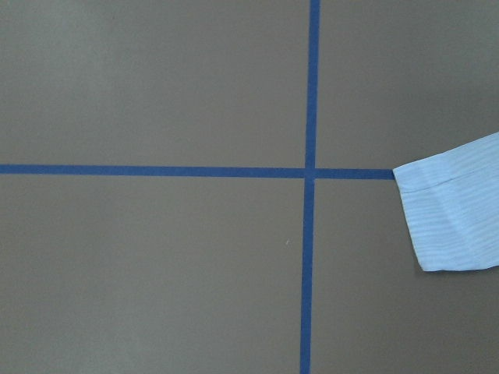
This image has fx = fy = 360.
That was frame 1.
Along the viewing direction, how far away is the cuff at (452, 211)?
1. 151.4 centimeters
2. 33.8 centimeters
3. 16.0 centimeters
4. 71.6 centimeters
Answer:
2
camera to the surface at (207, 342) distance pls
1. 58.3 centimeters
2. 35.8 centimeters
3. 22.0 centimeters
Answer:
2
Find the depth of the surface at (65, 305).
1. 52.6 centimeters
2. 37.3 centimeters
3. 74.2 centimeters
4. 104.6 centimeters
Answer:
2
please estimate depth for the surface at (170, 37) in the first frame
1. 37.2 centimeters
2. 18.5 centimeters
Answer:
1
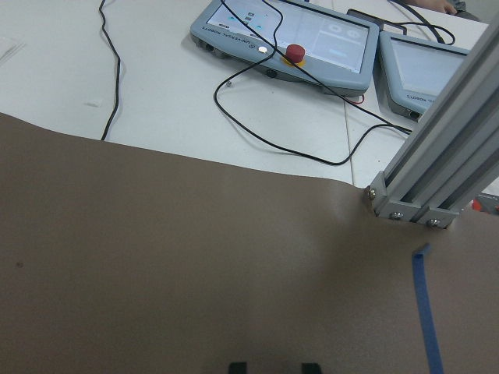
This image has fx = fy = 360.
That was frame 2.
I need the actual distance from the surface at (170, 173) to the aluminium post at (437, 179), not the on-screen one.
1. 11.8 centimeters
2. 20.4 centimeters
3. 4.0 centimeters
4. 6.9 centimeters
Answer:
2
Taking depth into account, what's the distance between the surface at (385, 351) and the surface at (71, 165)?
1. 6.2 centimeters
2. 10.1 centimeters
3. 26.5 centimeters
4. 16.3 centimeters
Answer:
3
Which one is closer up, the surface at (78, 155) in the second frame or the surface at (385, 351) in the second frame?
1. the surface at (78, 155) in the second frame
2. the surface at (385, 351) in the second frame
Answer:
2
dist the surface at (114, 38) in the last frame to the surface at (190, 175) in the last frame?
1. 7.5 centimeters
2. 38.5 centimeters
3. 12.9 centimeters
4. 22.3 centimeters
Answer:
2
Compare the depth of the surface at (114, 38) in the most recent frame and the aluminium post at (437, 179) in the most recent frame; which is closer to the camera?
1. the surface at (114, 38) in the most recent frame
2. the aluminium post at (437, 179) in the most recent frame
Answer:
2
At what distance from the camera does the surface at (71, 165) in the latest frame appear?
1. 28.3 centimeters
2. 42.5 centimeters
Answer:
1
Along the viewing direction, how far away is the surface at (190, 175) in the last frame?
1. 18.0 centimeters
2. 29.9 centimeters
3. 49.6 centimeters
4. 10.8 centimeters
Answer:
2
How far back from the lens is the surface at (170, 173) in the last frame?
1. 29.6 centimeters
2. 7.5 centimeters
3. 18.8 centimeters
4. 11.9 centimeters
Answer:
1
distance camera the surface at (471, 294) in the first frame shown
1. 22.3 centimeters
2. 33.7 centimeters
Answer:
2
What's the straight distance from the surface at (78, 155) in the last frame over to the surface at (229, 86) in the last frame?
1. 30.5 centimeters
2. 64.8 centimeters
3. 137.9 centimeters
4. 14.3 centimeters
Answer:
1
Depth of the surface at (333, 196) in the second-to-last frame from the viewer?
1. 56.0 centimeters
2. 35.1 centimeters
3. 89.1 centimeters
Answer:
2
